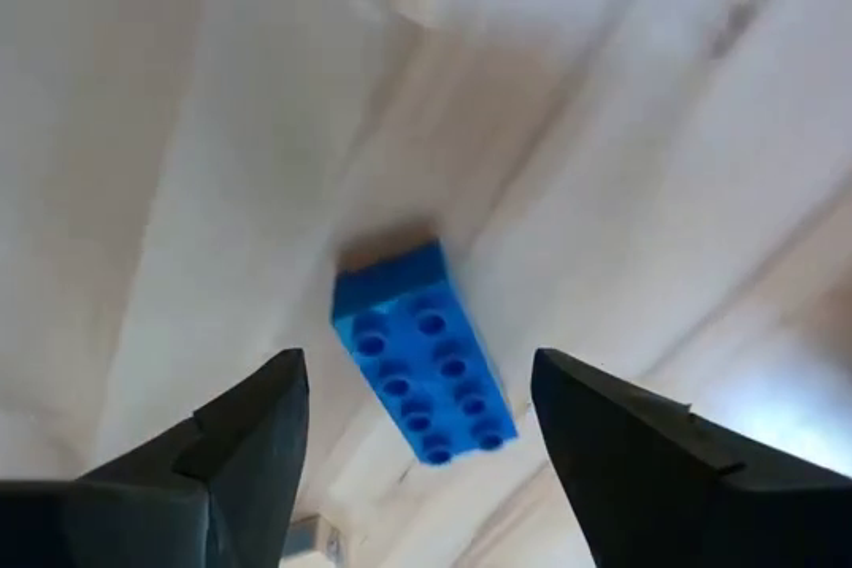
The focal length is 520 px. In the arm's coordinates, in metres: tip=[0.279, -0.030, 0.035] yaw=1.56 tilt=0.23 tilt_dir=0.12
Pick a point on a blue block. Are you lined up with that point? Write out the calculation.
Blue block: at (422, 373)
Spot straight below the gripper: (419, 311)
Offset right in the image ≈ 0.002 m
Offset up in the image ≈ -0.020 m
Image right, in the arm's axes = (cos(yaw), sin(yaw)) = (cos(1.56), sin(1.56)) = (0.011, 1.000)
Image up, in the arm's axes = (-sin(yaw), cos(yaw)) = (-1.000, 0.011)
Move = offset right × image right + offset up × image up = 0.002 × (0.011, 1.000) + (-0.020) × (-1.000, 0.011) = (0.020, 0.002) m
Goal = tip + move = (0.279, -0.030) + (0.020, 0.002) = (0.299, -0.028) m
Length of the move = √(0.020² + 0.002²) = 0.02010 m
Lined up (within 0.02 m)? 0.02010 ≥ 0.02, so no
